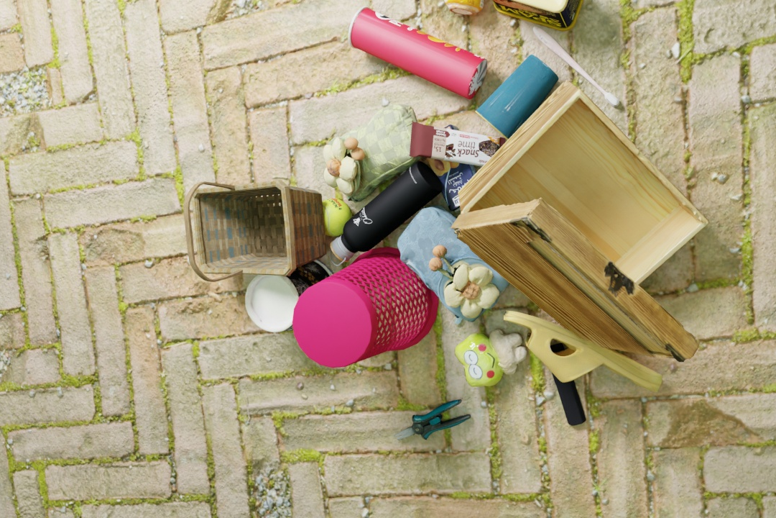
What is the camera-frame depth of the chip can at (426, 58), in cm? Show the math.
Edge pixels: (351, 22), (482, 82)
True size across the line of sight ≈ 23.2 cm
Apparent size = √((482 − 351)² + (82 − 22)²) = 144 px
Focal length ≈ 660 px
Depth = focal length × true size ÷ apparent size = 660 × 23.2 ÷ 144 = 106.3 cm
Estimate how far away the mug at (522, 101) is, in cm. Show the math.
Edge pixels: (547, 66), (492, 124)
True size across the line of sight ≈ 12.6 cm
Apparent size = √((547 − 492)² + (124 − 66)²) = 80 px
Depth = focal length × true size ÷ apparent size = 660 × 12.6 ÷ 80 = 104.0 cm
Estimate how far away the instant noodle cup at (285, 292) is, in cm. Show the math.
Edge pixels: (317, 260), (263, 330)
True size across the line of sight ≈ 15.4 cm
Apparent size = √((317 − 263)² + (330 − 260)²) = 88 px
Depth = focal length × true size ÷ apparent size = 660 × 15.4 ÷ 88 = 115.5 cm
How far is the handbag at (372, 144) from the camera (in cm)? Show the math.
Edge pixels: (323, 178), (417, 122)
True size across the line of sight ≈ 17.7 cm
Apparent size = √((417 − 323)² + (178 − 122)²) = 109 px
Depth = focal length × true size ÷ apparent size = 660 × 17.7 ÷ 109 = 107.2 cm
